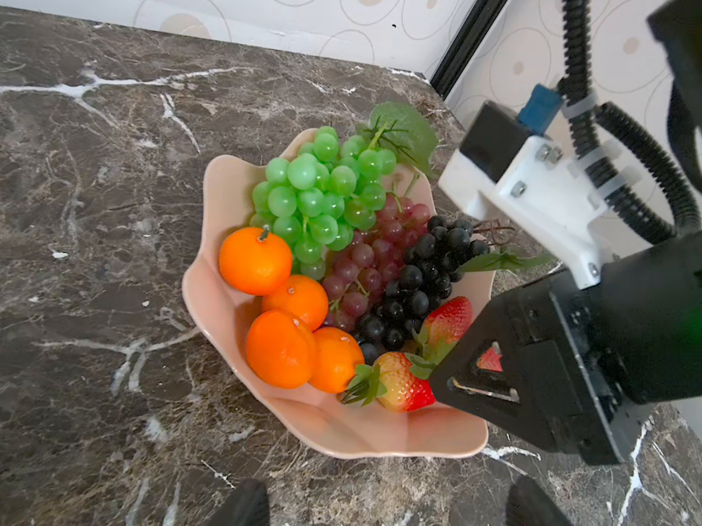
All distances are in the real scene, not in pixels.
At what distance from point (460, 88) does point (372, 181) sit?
0.500 m

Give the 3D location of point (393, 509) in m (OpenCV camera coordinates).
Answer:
(0.029, 0.154, 0.246)

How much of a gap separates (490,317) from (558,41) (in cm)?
56.0

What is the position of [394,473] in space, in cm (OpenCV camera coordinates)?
(3.1, 13.8, 25.9)

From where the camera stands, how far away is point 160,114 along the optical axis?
36.0 cm

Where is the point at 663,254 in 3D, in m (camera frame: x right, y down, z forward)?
(0.116, -0.003, 0.131)

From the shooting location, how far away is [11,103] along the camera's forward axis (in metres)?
0.306

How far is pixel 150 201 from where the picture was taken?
1.006 ft

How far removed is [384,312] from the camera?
0.295 metres

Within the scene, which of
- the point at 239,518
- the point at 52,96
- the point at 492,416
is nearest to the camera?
the point at 239,518

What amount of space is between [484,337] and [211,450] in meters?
0.168

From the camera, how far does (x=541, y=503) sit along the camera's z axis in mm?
75

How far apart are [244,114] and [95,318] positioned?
0.241m

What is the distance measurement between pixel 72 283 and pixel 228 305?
100 millimetres

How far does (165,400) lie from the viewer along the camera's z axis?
234 millimetres

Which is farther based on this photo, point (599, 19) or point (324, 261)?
point (599, 19)

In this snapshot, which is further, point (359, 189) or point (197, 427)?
point (359, 189)

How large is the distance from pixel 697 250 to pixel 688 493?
416mm

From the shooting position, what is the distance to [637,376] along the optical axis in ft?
0.431

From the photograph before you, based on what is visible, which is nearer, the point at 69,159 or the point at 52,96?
the point at 69,159

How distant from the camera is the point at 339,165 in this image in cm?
29.0

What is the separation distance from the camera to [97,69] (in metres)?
0.359

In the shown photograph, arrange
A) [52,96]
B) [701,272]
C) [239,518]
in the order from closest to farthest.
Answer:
[239,518] < [701,272] < [52,96]
